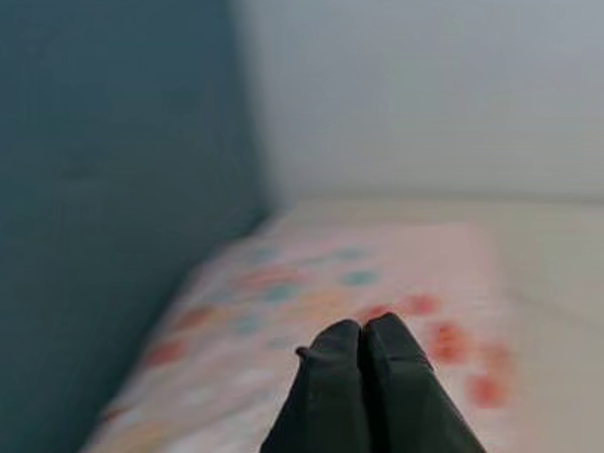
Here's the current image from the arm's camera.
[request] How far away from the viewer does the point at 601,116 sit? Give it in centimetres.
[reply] 84.4 cm
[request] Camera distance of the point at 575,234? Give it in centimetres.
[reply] 83.6 cm
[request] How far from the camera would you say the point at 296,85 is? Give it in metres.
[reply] 0.925 m
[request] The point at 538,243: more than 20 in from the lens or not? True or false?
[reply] True
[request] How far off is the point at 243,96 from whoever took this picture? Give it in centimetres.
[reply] 95.1 cm
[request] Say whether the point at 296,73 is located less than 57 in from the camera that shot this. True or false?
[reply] True
